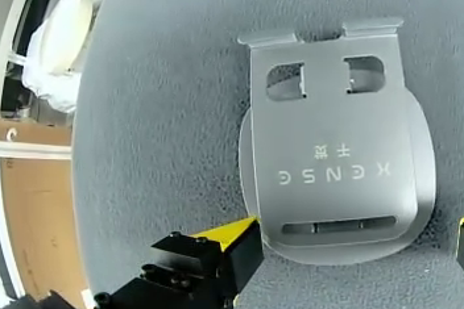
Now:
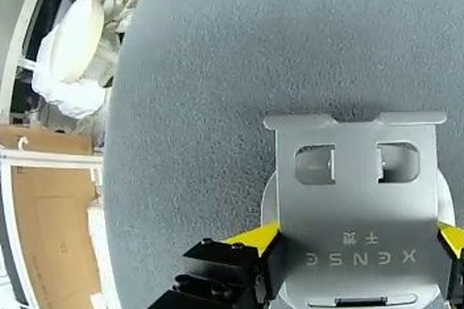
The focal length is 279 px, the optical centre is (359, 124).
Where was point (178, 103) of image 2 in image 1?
[144, 51]
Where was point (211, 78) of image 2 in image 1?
[176, 23]
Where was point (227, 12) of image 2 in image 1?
out of view
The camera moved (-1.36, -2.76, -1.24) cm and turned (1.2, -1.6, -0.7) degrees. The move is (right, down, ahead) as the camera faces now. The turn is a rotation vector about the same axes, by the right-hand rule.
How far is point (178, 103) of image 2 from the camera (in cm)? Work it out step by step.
Same point in image 1: (144, 51)
Lens distortion: too large to triangulate
Estimated depth: about 13.4 cm
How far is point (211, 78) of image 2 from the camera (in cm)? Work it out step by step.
Same point in image 1: (176, 23)
Lens distortion: too large to triangulate
Estimated depth: about 13.5 cm
